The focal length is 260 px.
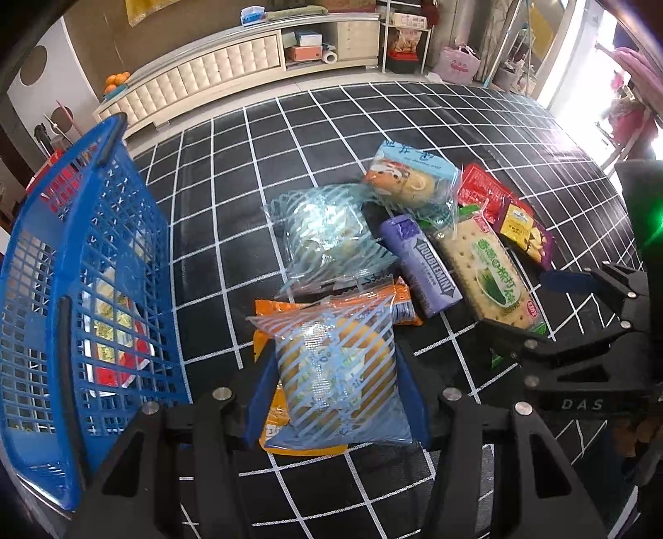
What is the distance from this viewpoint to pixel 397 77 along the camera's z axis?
1.125 meters

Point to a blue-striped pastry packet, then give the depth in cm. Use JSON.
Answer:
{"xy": [336, 369], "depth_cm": 9.5}

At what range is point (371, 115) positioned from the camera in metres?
0.271

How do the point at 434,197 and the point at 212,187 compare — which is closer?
the point at 434,197

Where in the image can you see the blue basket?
(83,290)

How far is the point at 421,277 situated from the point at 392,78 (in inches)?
60.51

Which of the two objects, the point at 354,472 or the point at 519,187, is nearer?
the point at 354,472

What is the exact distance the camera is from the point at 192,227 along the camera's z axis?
207mm

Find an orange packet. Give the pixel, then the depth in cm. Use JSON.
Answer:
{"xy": [265, 306], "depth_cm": 14.8}

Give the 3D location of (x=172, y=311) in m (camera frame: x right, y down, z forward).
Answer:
(-0.133, 0.027, 0.175)

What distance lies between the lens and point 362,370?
9.7 cm

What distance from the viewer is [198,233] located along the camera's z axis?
0.670ft

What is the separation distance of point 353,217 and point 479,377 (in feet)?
0.476

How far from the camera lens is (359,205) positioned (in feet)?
0.656

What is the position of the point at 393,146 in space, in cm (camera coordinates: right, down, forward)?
(5.0, -11.6, 19.8)

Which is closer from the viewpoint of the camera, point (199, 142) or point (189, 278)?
point (189, 278)

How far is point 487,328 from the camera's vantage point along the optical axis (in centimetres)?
12.7

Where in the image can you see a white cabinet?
[232,66]

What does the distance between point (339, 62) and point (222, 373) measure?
1.602 m

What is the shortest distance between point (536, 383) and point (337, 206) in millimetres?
155

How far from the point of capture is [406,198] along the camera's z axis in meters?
0.179
